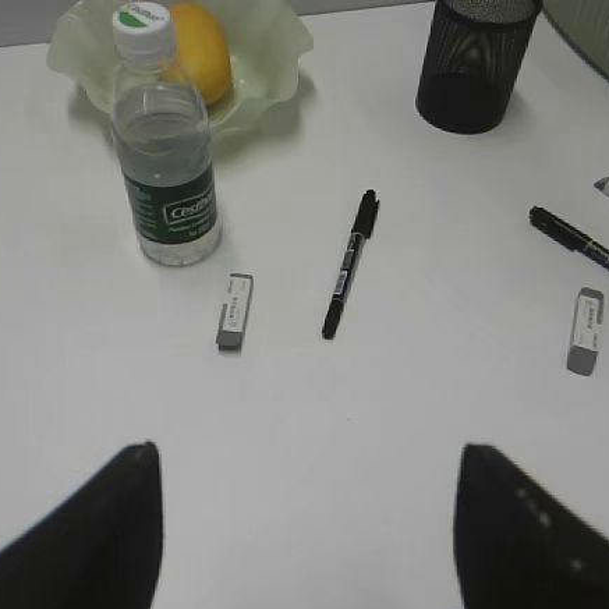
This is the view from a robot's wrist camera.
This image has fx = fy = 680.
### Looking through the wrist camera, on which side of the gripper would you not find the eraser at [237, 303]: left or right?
Right.

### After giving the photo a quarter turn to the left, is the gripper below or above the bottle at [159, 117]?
Above.

